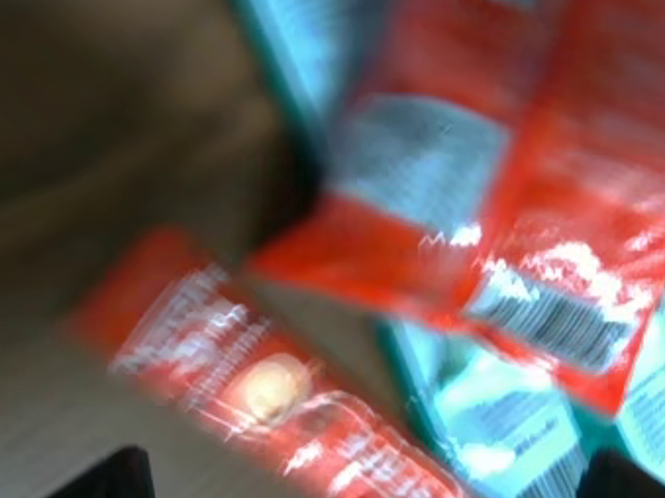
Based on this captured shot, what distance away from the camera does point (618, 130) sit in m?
0.154

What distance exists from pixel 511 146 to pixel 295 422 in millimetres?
90

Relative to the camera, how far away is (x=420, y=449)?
0.180 m

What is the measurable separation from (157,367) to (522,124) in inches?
4.24

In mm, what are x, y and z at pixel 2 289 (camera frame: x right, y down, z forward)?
(-76, 9, 151)

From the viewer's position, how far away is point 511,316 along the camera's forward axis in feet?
0.529

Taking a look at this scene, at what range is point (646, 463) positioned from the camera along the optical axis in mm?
231

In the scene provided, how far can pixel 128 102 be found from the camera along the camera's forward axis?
171mm

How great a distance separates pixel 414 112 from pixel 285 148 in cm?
4.7

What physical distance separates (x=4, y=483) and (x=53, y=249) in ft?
0.178

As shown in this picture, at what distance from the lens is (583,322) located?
16.0cm

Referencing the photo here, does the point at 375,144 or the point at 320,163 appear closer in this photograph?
the point at 375,144

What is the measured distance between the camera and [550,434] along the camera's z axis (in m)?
0.211

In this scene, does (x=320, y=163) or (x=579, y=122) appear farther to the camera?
(x=320, y=163)

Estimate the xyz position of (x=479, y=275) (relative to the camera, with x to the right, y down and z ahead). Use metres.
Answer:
(0.037, 0.007, 0.157)

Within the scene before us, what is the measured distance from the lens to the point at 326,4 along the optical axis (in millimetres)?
194

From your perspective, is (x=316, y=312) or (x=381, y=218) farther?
(x=316, y=312)

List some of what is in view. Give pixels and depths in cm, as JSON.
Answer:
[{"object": "barcode", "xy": [550, 318], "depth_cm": 16.0}, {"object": "red stick sachet", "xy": [299, 424], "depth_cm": 16.8}]
